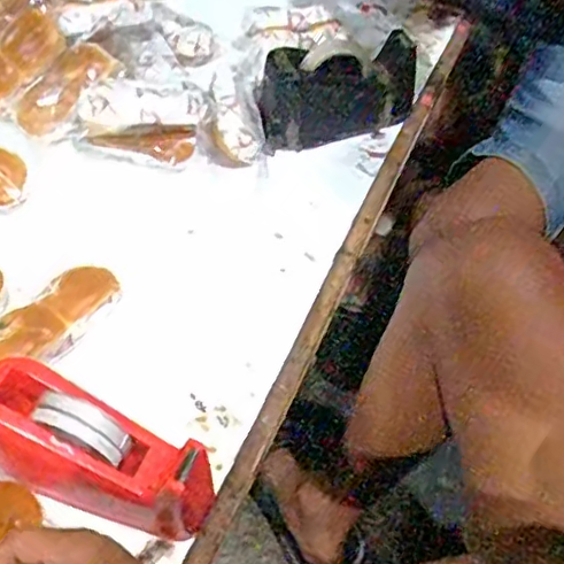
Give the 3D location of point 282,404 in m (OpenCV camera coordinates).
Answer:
(0.000, 0.122, 0.680)

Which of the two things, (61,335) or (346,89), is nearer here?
(61,335)

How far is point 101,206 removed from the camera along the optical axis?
0.830 meters

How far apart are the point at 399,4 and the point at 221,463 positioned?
876mm

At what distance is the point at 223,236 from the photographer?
0.824 meters

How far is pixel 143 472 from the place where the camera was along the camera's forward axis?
56.6 cm

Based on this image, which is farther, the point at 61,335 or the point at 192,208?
the point at 192,208

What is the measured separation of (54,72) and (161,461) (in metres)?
0.535

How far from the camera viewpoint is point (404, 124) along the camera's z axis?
93.1 cm

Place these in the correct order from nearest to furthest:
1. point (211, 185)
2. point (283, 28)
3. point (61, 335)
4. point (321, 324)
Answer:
point (61, 335)
point (321, 324)
point (211, 185)
point (283, 28)

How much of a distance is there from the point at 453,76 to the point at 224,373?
0.602m

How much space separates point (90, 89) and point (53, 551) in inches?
22.17

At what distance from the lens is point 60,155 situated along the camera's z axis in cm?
85.9

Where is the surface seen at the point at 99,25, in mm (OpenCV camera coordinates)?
(-244, -342, 899)

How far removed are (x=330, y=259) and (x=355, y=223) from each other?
69mm

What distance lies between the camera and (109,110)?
0.790 m

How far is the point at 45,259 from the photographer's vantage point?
77.1cm

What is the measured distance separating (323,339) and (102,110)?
36.8 centimetres

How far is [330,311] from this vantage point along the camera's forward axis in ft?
2.528

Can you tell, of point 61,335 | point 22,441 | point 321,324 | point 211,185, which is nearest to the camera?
point 22,441

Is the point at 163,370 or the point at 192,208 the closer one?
the point at 163,370

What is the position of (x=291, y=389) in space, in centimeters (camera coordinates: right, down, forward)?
(0.9, 11.0, 69.8)

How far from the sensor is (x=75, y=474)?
21.98 inches
